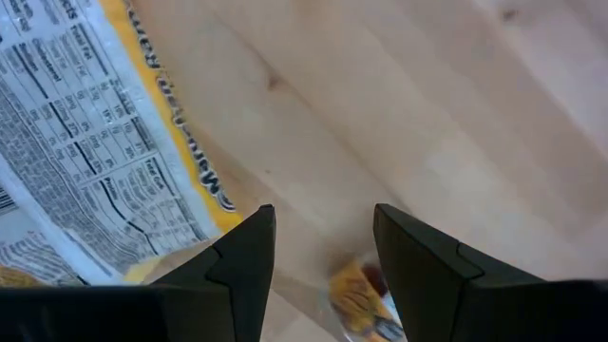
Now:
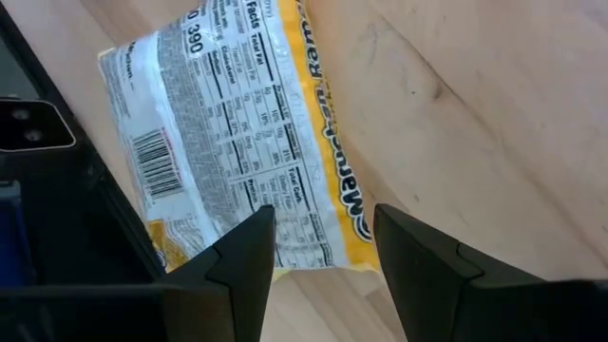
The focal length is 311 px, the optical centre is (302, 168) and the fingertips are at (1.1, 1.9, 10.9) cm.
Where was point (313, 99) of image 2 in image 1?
[156, 90]
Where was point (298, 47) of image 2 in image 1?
[130, 39]
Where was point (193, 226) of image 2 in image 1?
[39, 244]
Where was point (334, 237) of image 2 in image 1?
[202, 215]
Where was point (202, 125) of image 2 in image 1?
[27, 131]
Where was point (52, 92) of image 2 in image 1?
out of view
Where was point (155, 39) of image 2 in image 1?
out of view
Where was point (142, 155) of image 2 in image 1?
out of view
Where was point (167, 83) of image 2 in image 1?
out of view
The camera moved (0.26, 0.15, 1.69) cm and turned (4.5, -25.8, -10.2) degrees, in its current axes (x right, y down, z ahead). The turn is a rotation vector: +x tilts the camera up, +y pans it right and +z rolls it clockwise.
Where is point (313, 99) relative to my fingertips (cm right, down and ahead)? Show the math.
Same point in image 1: (156, 90)
Lens distortion: small
Without the rotation = (156, 90) rotated by (-4.5, 25.8, 10.2) degrees = (318, 111)
Parallax in y = 111 - 99 = 12 px
Pixels from centre = 111 - 168 = -57 px
Depth = (focal length * move down - pixels from centre * move ahead) / parallax = (311 * 0.15 - (-57) * 1.69) / 12 = (46.65 - (-96.33)) / 12 = 142.98 / 12 = 11.9 cm
Right of the camera = (x - centre x) * depth / focal length = (313 - 302) * 11.9 / 311 = 0.4 cm
Down from the camera = (y - centre y) * depth / focal length = (99 - 168) * 11.9 / 311 = -2.6 cm
From the fingertips = (right, down, depth) - fingertips = (0.4, -2.6, 11.9) - (1.1, 1.9, 10.9) = (-0.7, -4.5, 1.0) cm
Between the fingers? no
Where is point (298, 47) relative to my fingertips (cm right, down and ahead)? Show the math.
Same point in image 1: (130, 39)
Lens distortion: small, but there's too little parallax to triangulate reliably
Estimated depth ~ 11.9 cm
Right of the camera = (x - centre x) * depth / focal length = (298 - 302) * 11.9 / 311 = -0.2 cm
Down from the camera = (y - centre y) * depth / focal length = (47 - 168) * 11.9 / 311 = -4.6 cm
From the fingertips = (right, down, depth) - fingertips = (-0.2, -4.6, 11.9) - (1.1, 1.9, 10.9) = (-1.3, -6.5, 1.0) cm
Between the fingers? no
